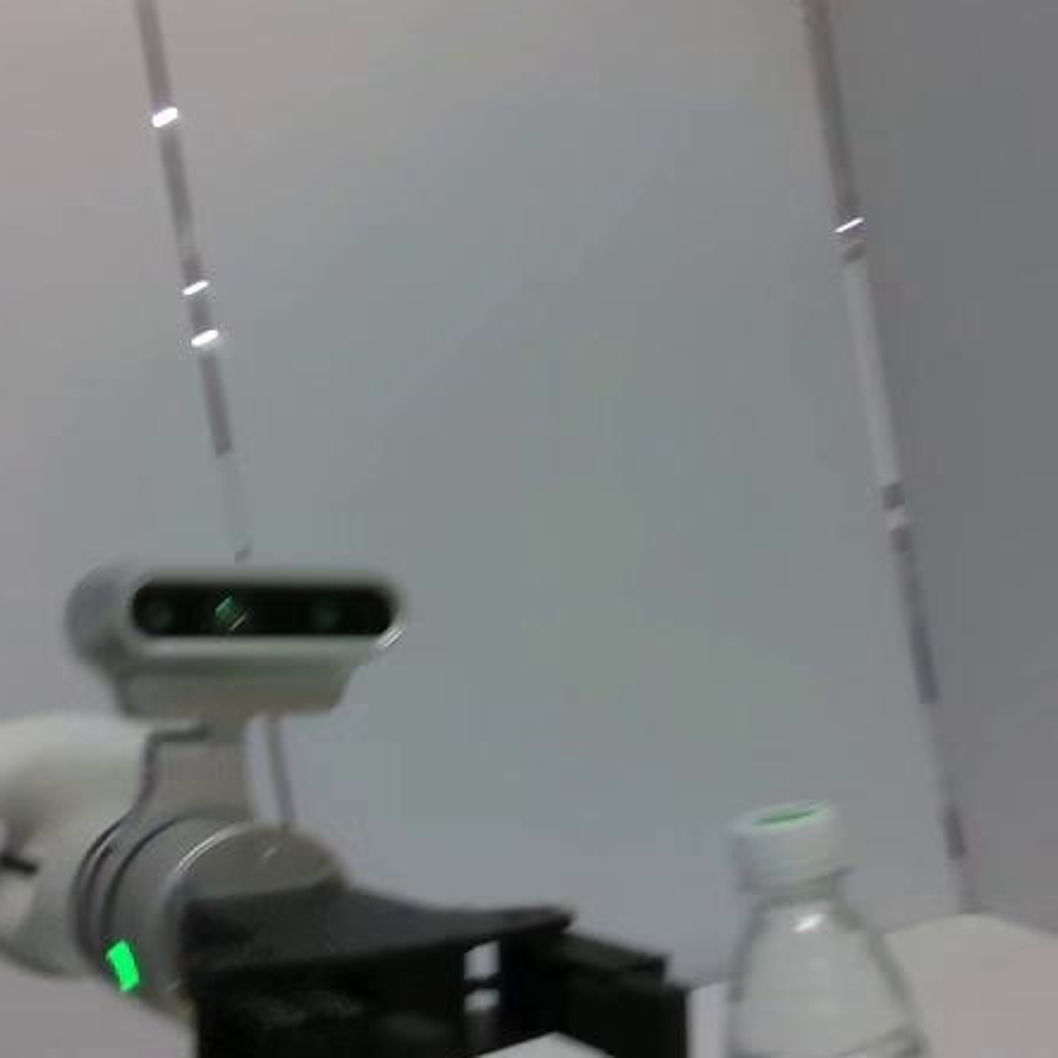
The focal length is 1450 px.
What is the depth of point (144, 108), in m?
0.810
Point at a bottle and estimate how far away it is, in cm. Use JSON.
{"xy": [827, 1047], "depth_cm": 41.3}
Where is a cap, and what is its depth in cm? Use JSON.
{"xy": [786, 843], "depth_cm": 41.8}
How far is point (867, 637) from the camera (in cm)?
90.8
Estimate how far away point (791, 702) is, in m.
0.894
